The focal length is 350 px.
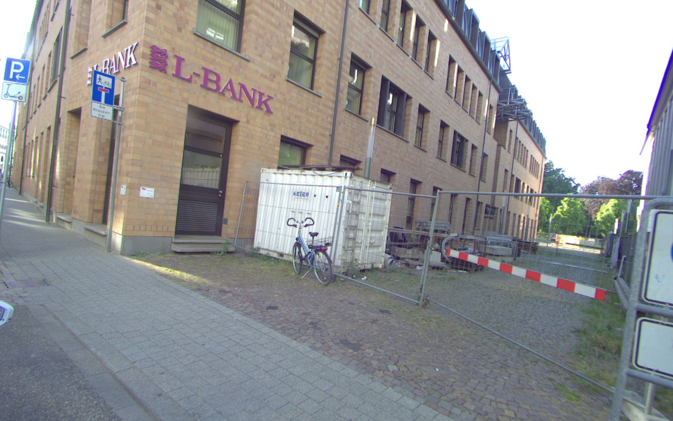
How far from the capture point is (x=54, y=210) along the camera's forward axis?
11868 mm

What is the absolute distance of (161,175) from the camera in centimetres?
808

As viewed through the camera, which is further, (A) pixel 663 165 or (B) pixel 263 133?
(A) pixel 663 165

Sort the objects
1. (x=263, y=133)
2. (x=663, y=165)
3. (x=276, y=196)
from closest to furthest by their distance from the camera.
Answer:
1. (x=276, y=196)
2. (x=263, y=133)
3. (x=663, y=165)

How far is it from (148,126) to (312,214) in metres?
4.16

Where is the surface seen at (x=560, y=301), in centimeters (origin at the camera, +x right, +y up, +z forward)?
(525, -184, 815)

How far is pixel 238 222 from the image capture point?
32.2 ft

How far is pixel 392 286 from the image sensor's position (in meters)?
7.64

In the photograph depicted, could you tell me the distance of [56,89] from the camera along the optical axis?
45.1 ft

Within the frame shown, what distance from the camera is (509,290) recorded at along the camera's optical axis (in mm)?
8714

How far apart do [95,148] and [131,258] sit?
3730 millimetres

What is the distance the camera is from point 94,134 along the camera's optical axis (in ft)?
30.3

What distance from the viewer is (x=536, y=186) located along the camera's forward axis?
4795cm

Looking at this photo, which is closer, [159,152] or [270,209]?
[159,152]

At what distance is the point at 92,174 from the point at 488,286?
1081 cm

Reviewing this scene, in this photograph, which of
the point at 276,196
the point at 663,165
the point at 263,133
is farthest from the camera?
the point at 663,165

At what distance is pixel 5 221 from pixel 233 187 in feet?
26.5

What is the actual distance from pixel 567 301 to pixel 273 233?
746 cm

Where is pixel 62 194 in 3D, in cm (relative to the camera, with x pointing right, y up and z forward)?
(-891, 80, 1119)

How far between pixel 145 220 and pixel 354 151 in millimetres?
8126

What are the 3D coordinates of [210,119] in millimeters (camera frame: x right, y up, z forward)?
(-3415, 2580, 9271)

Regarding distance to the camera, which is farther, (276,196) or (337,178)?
(276,196)

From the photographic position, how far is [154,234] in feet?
26.5
